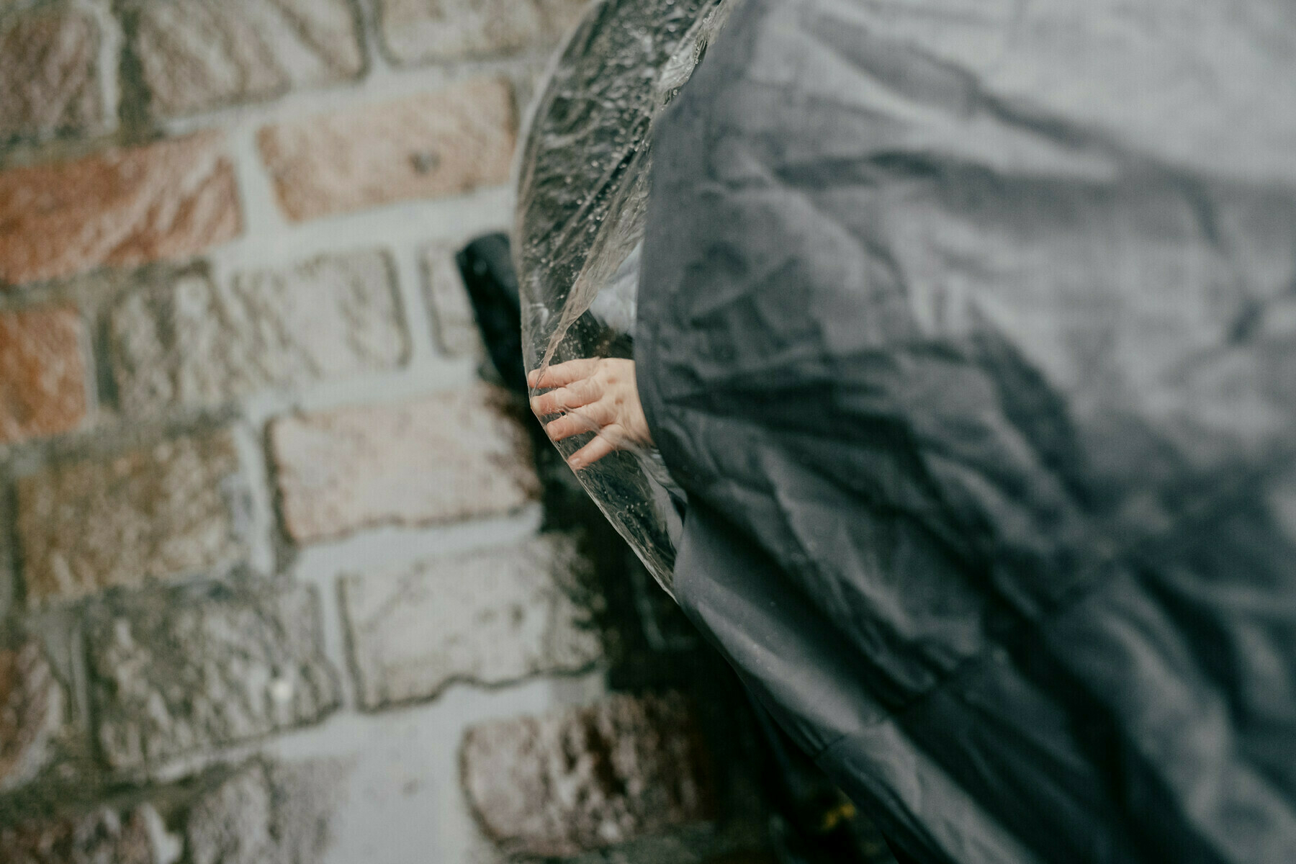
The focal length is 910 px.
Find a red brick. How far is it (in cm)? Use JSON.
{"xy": [394, 150], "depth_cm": 65.3}
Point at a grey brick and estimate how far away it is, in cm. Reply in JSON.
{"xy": [255, 332], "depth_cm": 63.3}
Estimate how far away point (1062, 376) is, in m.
0.27
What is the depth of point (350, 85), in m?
0.66
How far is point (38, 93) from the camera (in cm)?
66.6
